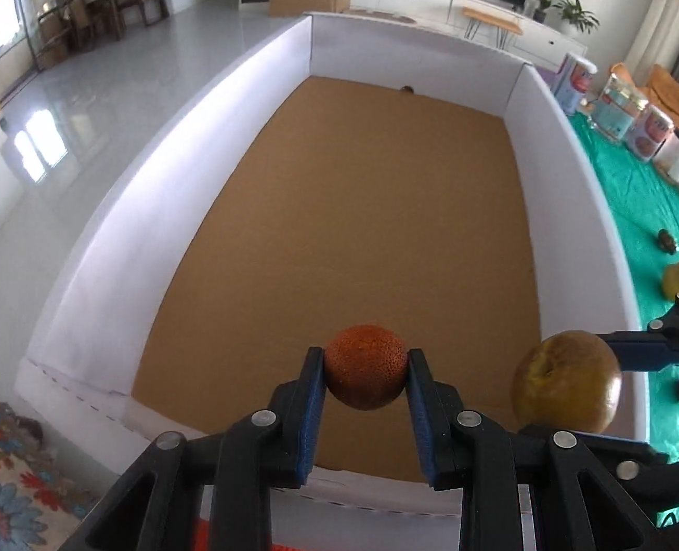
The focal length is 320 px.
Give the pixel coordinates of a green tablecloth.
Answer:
(643, 202)

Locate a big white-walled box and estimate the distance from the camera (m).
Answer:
(565, 202), 0.205 m

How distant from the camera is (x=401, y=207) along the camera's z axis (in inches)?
10.76

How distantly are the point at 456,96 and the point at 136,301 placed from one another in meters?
0.435

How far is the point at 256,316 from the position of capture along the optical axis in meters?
0.216

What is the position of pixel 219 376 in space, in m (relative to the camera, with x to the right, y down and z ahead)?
(-0.079, 0.065, 0.192)

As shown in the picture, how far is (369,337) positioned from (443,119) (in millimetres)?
345

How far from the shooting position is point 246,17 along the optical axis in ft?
6.753

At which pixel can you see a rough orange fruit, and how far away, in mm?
(366, 366), 106 mm

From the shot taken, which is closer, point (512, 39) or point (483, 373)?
point (483, 373)

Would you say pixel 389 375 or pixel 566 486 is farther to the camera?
pixel 389 375

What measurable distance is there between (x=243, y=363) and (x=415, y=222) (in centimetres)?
17.7

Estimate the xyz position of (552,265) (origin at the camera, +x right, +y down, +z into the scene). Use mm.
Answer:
(168, -8, 214)

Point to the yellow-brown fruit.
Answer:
[567,381]

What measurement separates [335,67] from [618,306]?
16.83 inches

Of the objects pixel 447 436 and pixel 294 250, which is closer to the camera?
pixel 447 436

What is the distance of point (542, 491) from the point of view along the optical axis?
5.8cm

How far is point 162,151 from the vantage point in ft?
0.585

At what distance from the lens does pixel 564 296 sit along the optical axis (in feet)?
0.621

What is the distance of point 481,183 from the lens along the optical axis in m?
0.296

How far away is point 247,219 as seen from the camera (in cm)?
25.9
